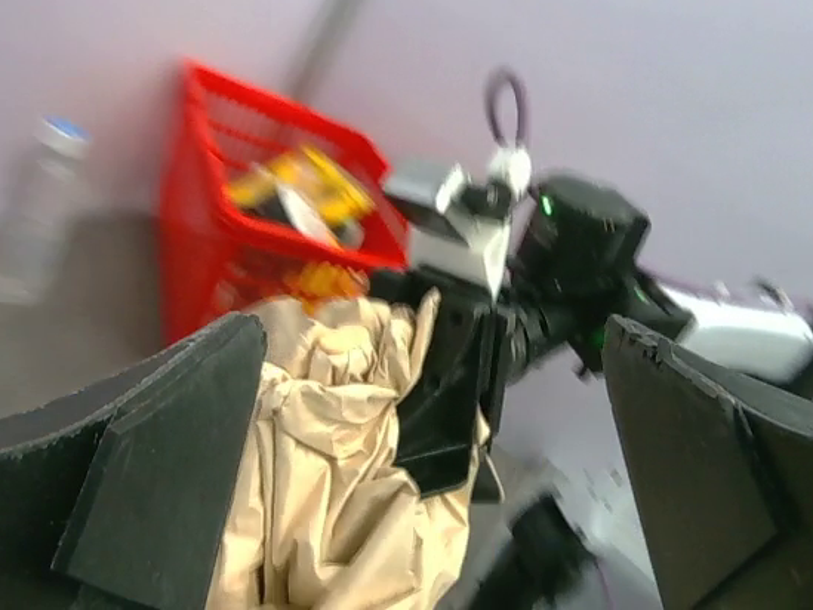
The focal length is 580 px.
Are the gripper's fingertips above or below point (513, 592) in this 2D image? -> above
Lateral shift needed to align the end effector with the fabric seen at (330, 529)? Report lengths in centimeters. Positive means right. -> -4.6
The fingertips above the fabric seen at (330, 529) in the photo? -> yes
